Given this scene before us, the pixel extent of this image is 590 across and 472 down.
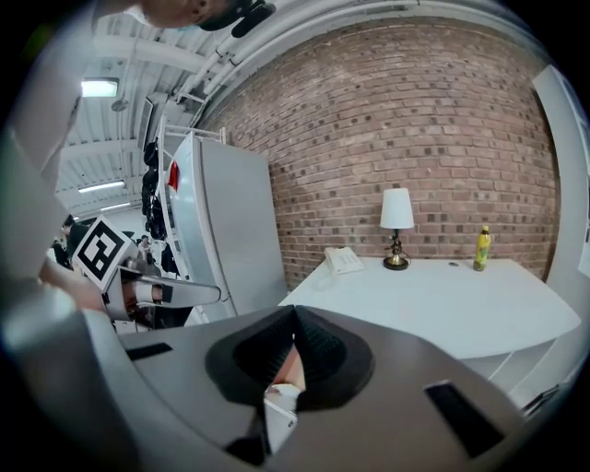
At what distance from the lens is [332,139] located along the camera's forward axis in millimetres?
729

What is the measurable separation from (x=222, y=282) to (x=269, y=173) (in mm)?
833

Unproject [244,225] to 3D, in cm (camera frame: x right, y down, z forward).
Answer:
(-30.9, -5.6, 76.3)

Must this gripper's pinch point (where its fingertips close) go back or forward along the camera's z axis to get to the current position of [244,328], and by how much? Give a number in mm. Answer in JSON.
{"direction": "back", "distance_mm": 41}

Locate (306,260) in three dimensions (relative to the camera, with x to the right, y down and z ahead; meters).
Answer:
(0.060, 0.190, 1.027)

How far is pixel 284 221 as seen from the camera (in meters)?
1.046

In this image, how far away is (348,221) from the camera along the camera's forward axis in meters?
0.805

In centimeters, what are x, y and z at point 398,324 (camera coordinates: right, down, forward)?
(28.3, 25.2, 30.0)

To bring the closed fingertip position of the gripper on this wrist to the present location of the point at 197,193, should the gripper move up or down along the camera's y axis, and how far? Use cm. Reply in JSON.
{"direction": "up", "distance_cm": 23.9}

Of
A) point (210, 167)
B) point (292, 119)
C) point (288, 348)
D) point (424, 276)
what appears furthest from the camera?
point (292, 119)

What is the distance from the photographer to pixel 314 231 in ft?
3.077

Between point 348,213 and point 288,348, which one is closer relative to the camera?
point 288,348

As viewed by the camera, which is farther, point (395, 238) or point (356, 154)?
point (356, 154)

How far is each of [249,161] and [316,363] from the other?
3.095 ft

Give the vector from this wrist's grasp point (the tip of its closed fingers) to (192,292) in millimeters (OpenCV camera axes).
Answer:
(-121, 16, 29)

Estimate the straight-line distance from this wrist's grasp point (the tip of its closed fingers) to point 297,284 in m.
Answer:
1.087

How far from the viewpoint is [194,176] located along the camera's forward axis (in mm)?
494

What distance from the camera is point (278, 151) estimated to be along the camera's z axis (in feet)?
3.039

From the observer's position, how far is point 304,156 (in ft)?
2.761

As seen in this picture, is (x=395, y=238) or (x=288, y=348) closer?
(x=288, y=348)

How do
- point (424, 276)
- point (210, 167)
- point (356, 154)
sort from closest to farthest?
point (424, 276) → point (210, 167) → point (356, 154)

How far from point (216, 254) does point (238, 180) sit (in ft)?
1.390

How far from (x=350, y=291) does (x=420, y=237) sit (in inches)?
20.50

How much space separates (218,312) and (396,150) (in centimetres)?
137.6

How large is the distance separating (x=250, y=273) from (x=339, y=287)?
1.723 ft

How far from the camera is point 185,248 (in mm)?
742

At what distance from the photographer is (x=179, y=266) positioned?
0.825m
